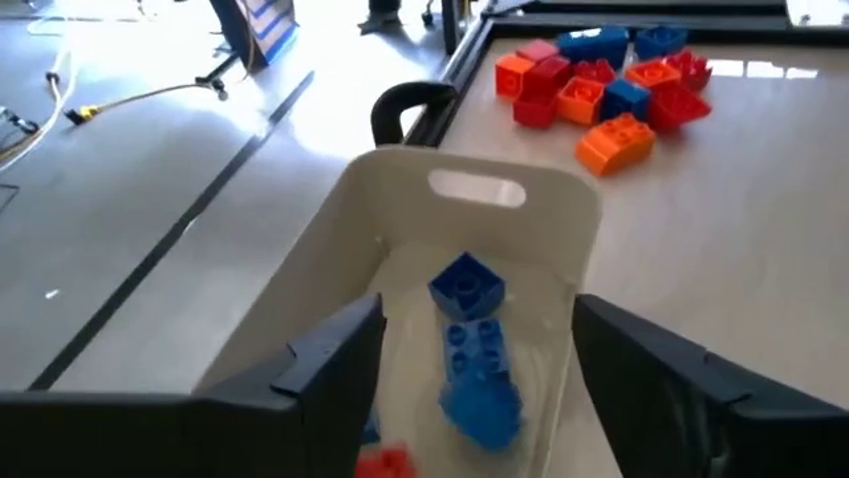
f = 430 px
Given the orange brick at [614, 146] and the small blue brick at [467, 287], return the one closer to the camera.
The small blue brick
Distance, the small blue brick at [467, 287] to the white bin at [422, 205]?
0.059 m
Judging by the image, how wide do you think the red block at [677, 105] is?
0.039 m
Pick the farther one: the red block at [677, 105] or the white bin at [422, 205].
The red block
